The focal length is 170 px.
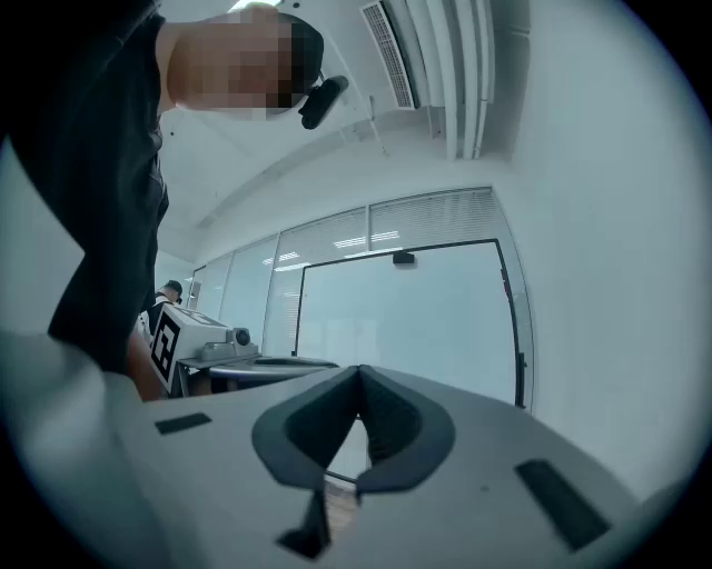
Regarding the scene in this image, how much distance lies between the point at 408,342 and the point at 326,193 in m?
1.735

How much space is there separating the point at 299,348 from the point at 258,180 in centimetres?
281.8

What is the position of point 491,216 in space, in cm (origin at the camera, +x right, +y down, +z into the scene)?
(103.4, -53.5, 106.3)

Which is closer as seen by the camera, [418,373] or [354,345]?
[418,373]

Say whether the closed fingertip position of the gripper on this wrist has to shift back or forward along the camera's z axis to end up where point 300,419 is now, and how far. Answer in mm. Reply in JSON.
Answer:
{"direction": "back", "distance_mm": 53}

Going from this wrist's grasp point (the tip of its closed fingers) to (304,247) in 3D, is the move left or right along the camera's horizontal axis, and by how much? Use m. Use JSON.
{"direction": "left", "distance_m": 0.567}

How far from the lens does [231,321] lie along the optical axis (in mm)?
1886

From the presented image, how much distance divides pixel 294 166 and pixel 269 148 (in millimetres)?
477

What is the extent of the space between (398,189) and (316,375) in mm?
1645

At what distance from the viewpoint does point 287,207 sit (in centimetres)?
197.1

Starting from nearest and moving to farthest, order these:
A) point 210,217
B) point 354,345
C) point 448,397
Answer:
point 448,397 → point 354,345 → point 210,217

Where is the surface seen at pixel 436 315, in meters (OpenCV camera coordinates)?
(0.379, 0.151, 0.770)

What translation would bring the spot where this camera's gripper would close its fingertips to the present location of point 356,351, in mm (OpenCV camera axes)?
(-7, 314, 767)

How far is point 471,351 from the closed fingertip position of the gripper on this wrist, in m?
0.809

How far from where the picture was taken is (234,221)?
8.520ft

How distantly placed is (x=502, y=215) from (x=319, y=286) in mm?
1487

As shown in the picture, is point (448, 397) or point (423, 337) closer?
point (448, 397)

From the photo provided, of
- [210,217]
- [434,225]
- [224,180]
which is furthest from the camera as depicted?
[210,217]

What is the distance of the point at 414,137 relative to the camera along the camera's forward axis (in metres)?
1.514

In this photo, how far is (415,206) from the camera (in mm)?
1334

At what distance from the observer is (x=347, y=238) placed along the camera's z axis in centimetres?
150.1

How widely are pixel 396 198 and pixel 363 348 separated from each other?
126.3 cm

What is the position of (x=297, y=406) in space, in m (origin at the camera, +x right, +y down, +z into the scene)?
(-0.025, 0.049, 0.056)

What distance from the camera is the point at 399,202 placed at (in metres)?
1.398

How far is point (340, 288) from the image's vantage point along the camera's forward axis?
1.013 m

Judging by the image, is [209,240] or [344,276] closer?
[344,276]

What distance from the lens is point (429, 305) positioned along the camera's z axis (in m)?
0.795
